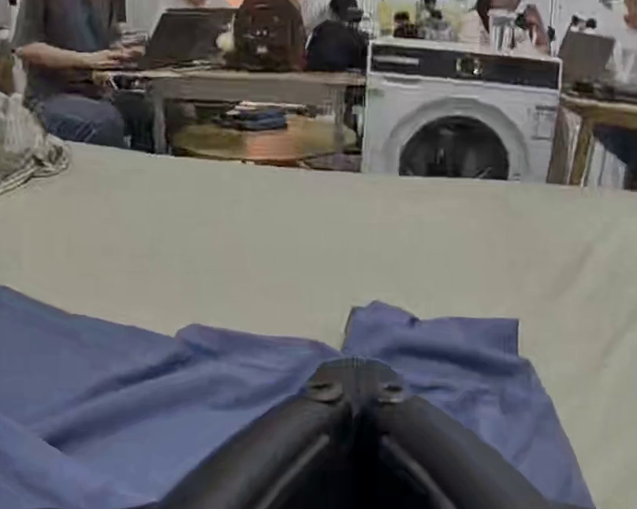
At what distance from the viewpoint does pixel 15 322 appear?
0.44 m

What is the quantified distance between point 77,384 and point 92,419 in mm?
51

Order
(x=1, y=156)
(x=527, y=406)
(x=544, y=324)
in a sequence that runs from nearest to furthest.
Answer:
(x=527, y=406)
(x=544, y=324)
(x=1, y=156)

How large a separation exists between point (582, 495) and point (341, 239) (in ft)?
1.59

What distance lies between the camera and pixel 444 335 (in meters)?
0.42

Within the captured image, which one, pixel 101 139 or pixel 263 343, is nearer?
pixel 263 343

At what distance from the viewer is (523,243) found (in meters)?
0.66

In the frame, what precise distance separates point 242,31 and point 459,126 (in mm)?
753

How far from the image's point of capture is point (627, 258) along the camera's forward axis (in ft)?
1.96

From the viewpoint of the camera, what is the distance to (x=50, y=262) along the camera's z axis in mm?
566

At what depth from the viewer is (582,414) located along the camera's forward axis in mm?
354

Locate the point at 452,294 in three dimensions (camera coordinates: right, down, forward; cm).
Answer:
(16.6, 5.3, 54.4)

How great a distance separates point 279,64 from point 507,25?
738mm

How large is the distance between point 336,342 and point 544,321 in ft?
0.80

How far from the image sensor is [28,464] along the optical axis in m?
0.30

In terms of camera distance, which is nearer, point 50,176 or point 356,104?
point 50,176

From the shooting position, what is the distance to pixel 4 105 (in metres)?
0.78

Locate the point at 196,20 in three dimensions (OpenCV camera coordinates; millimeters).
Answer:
(-468, -844, 1459)

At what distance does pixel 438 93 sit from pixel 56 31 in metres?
1.49

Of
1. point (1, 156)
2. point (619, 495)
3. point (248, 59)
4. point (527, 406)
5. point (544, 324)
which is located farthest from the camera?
point (248, 59)

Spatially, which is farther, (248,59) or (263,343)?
(248,59)

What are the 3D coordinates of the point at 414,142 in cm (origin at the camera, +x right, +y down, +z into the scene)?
(29.5, -34.2, 132.6)

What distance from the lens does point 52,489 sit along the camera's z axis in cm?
28.3
